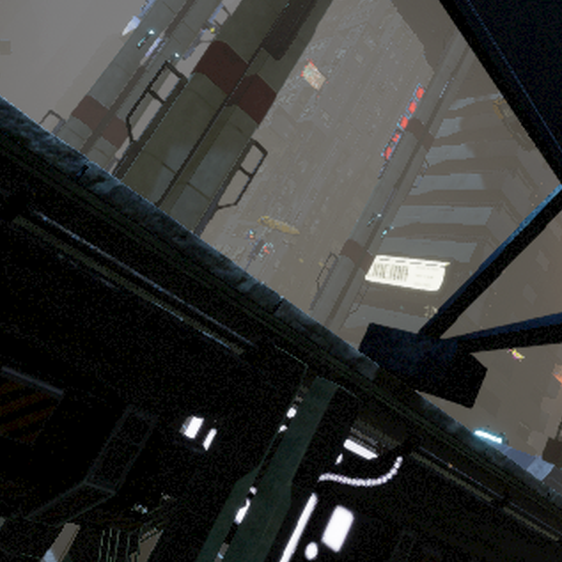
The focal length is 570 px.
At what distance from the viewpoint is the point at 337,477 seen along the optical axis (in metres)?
5.58

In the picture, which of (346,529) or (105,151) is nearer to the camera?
(346,529)

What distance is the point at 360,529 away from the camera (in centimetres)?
526

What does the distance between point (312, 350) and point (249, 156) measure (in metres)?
74.7

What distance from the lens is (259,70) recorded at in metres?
15.3

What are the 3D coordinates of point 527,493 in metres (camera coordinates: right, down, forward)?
(3.01, 2.57, 6.79)

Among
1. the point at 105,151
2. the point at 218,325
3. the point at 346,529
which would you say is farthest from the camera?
the point at 105,151

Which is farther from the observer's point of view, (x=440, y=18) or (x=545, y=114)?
(x=440, y=18)

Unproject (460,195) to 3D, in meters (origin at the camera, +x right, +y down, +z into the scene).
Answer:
(13.73, -6.57, 42.03)

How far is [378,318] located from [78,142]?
2437cm

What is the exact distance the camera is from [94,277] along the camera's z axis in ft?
11.1

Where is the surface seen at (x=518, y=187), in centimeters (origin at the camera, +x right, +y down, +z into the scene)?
(1729, -688, 3957)

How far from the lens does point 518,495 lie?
7667 millimetres

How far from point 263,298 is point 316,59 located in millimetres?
73494

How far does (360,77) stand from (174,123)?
5832 centimetres

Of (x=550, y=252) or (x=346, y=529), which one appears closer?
(x=346, y=529)

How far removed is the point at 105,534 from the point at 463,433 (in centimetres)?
328

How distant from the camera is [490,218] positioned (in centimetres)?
3802

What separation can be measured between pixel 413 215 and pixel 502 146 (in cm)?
830

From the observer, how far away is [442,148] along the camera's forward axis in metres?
45.2

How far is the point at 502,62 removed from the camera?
1926mm

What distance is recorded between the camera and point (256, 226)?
6655 centimetres

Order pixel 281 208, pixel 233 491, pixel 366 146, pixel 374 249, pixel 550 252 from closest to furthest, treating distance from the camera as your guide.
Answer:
pixel 233 491 → pixel 374 249 → pixel 550 252 → pixel 281 208 → pixel 366 146
